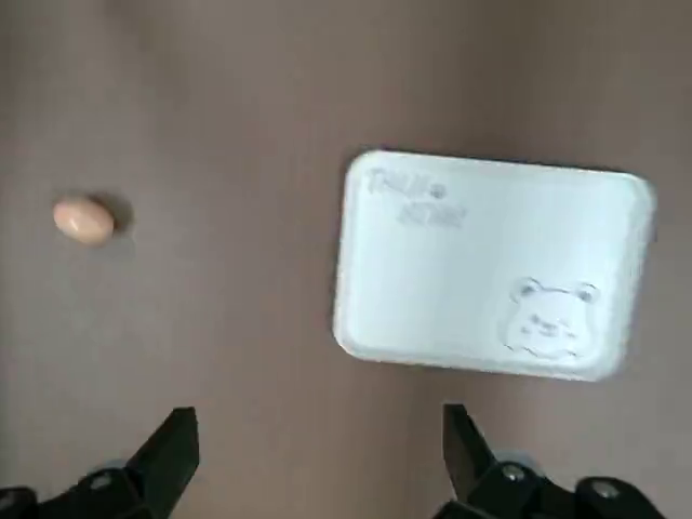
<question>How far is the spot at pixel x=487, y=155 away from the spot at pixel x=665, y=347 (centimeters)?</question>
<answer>28.8 cm</answer>
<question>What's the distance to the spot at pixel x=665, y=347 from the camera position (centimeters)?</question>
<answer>45.1 cm</answer>
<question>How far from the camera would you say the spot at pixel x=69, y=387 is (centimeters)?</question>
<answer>49.0 cm</answer>
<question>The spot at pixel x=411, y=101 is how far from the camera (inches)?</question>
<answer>16.5 in</answer>
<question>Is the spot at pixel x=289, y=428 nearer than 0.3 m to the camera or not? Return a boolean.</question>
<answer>false</answer>
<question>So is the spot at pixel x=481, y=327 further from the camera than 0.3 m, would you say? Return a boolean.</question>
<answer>true</answer>
